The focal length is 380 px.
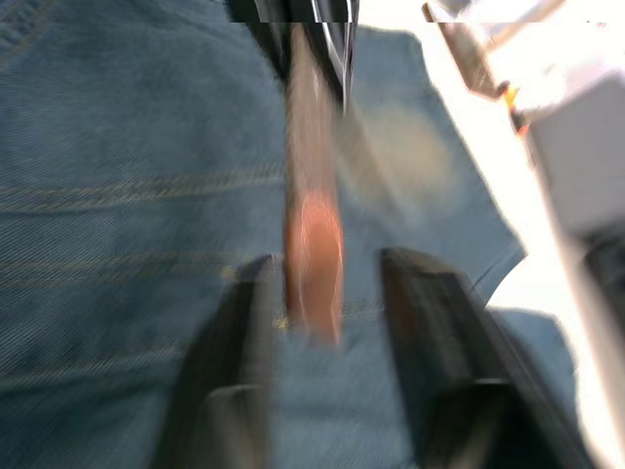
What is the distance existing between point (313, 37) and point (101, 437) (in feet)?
0.506

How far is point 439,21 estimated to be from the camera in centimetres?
49.3

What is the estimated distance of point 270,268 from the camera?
0.088 m

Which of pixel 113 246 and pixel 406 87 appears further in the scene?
pixel 406 87

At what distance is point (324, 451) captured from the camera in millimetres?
162

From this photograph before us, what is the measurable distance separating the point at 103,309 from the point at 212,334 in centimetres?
9.9

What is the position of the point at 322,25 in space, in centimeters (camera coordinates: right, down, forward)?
(0.3, -7.0, 13.1)

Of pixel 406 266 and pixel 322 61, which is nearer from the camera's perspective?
pixel 406 266

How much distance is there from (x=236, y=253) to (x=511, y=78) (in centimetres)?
53.5

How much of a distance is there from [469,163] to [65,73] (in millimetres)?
331

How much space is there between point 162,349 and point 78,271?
0.146 feet

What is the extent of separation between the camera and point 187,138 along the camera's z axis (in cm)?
20.4

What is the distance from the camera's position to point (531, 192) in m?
0.431

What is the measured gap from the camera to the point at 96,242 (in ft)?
0.512

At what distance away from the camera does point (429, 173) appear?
12.68 inches

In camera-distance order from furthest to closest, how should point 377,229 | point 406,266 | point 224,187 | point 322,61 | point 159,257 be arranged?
1. point 377,229
2. point 224,187
3. point 159,257
4. point 322,61
5. point 406,266

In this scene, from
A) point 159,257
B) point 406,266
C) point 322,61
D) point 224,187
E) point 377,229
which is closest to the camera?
point 406,266

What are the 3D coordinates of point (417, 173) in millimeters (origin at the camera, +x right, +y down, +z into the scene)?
(85, -45, 313)

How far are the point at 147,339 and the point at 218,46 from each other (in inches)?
7.40

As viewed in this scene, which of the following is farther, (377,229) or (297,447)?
(377,229)

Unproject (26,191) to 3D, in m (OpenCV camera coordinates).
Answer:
(-0.114, -0.015, 0.151)

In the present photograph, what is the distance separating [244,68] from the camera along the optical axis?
9.77 inches

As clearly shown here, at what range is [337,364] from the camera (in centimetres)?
18.5
